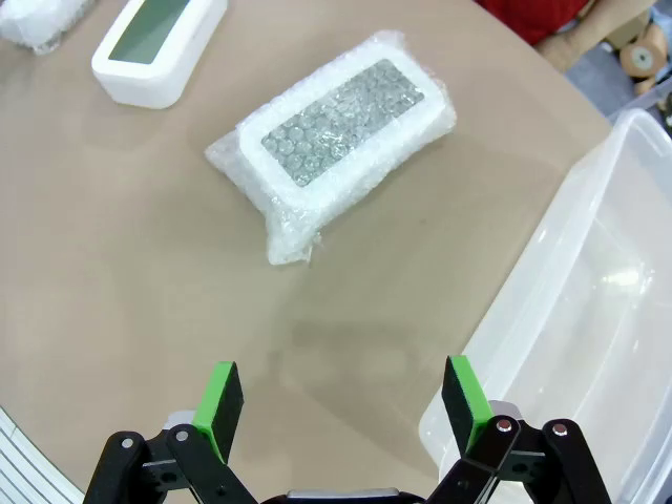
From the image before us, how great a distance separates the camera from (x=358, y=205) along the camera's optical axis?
0.917 ft

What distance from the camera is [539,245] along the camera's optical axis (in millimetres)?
267

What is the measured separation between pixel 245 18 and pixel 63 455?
1.310ft

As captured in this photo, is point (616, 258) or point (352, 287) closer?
point (352, 287)

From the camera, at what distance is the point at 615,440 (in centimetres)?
24.9

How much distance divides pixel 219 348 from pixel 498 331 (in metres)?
0.189

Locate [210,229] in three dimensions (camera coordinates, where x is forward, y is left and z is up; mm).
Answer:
(260, 89, 22)

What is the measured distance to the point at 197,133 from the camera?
26.8 cm

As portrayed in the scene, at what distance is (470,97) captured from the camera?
310mm

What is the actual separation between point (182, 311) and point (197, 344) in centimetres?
2.6

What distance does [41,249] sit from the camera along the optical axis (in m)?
0.237

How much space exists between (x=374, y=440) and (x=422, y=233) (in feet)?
0.516

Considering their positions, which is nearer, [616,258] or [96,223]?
[96,223]

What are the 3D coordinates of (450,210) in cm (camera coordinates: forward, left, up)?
(29.0, -8.9, 3.9)

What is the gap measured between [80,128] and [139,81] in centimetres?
8.1

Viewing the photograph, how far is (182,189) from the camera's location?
261mm

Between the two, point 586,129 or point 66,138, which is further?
point 586,129

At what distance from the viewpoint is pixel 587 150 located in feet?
1.070

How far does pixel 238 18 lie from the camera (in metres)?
0.288

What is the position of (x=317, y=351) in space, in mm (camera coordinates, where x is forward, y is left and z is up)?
(260, 13, -63)

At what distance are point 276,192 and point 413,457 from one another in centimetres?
21.2
